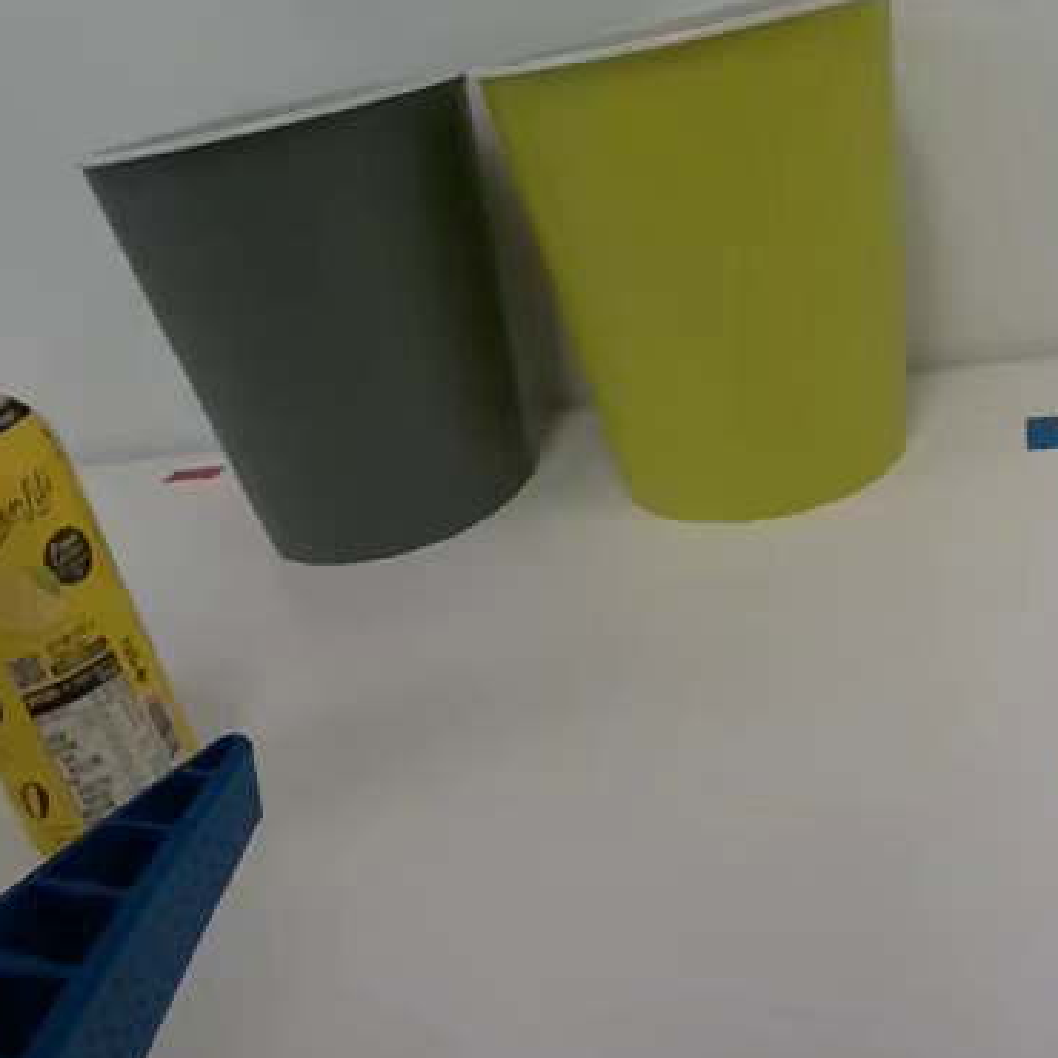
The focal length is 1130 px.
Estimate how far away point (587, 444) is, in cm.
69.6
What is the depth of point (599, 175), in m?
0.488
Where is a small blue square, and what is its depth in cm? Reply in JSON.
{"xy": [1036, 433], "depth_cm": 58.4}
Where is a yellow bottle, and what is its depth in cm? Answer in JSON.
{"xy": [78, 704], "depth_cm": 37.7}
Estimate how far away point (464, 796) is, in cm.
40.7
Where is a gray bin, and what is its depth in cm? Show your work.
Position in the image: (341, 310)
Edge pixels: (183, 365), (499, 297)
Apparent size = sqrt((499 - 183)^2 + (365 - 297)^2) = 323 px
True size: about 16.5 cm
Distance = focal length * true size / apparent size = 1130 * 16.5 / 323 = 57.7 cm
